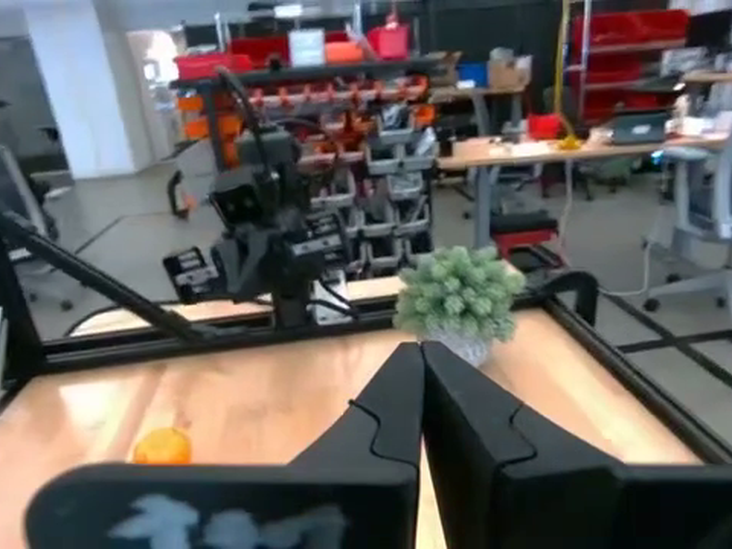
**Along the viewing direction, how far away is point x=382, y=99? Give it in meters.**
2.015 m.

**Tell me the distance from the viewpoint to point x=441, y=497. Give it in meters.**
0.085 m.

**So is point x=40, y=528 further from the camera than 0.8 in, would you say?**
Yes.

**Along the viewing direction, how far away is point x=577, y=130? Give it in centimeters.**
241.2 cm.

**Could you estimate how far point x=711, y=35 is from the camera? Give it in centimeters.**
344.4 cm.

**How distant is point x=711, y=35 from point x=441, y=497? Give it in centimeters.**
449.0 cm.

